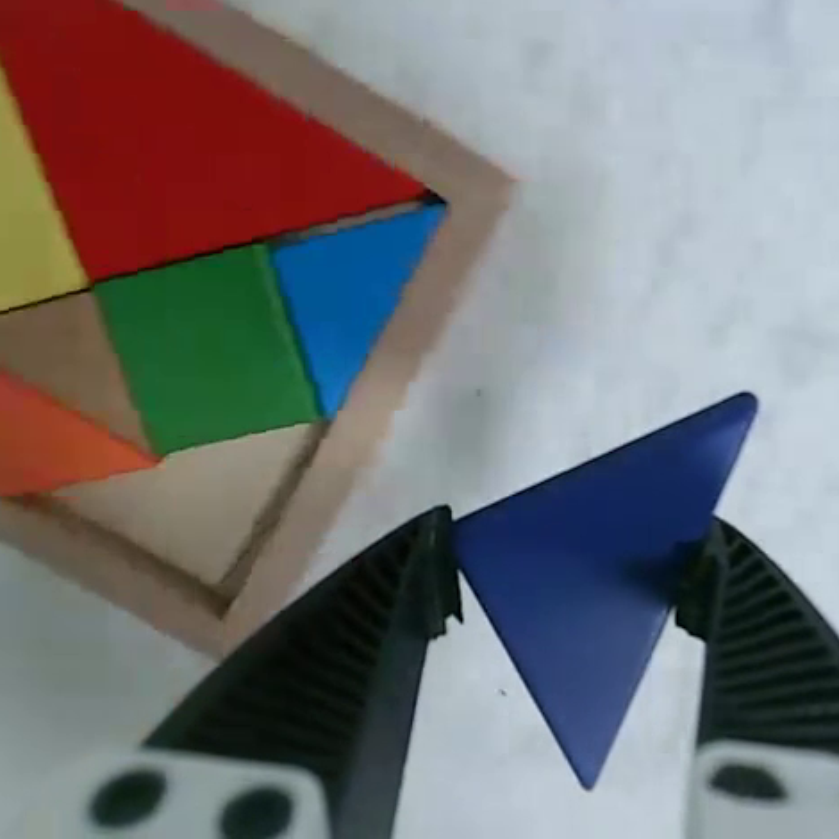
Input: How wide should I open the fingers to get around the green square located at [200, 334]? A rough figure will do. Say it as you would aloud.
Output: Three centimetres
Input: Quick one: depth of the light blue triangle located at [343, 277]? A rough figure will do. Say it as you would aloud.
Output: Fifteen centimetres
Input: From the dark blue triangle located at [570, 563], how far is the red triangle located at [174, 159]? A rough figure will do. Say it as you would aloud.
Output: Ten centimetres
